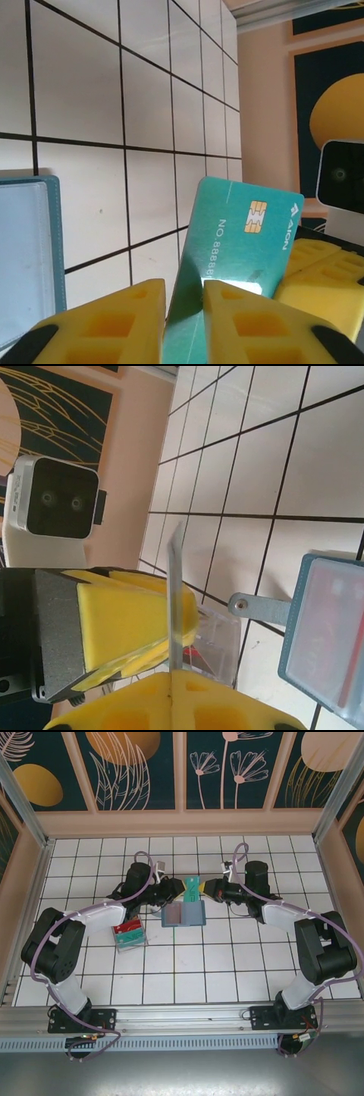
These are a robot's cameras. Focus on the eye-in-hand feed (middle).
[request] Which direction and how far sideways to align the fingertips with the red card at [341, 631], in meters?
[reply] right by 0.116 meters
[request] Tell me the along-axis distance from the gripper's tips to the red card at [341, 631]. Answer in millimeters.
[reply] about 109 millimeters
